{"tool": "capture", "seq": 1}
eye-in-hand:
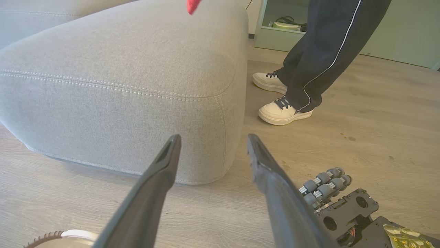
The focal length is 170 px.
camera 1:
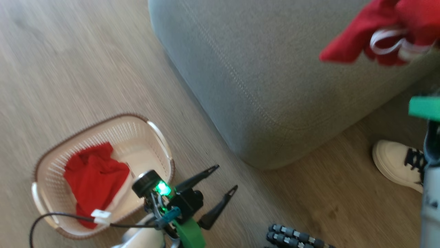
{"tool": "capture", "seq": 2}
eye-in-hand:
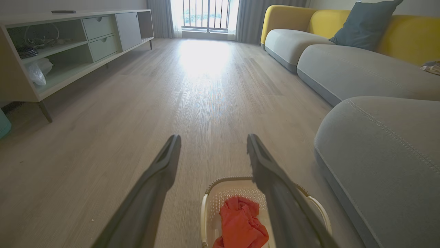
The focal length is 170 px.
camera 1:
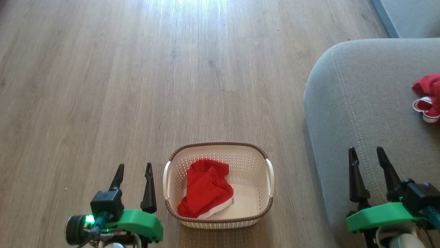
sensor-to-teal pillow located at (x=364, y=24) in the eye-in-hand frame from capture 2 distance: 131.1cm
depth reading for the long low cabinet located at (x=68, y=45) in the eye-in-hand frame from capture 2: 93.4cm
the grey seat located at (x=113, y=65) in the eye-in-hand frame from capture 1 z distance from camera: 29.0cm
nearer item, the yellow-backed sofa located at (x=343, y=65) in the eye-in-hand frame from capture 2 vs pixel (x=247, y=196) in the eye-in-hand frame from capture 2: pixel (x=247, y=196) in the eye-in-hand frame from capture 2
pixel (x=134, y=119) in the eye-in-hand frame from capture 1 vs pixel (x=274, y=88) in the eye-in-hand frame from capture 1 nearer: pixel (x=134, y=119) in the eye-in-hand frame from capture 1
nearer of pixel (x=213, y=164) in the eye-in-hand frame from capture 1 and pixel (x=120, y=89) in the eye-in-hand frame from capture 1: pixel (x=120, y=89) in the eye-in-hand frame from capture 1
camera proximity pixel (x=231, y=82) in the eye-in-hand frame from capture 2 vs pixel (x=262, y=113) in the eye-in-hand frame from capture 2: pixel (x=262, y=113) in the eye-in-hand frame from capture 2
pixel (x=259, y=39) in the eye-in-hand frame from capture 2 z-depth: 306.8cm
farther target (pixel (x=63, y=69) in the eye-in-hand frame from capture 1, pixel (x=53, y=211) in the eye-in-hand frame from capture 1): pixel (x=53, y=211) in the eye-in-hand frame from capture 1
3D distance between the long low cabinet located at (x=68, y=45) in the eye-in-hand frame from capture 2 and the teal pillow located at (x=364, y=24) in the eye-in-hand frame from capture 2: 211.5cm
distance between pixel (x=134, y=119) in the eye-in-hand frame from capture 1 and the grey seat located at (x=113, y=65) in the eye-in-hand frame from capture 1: 10.2cm
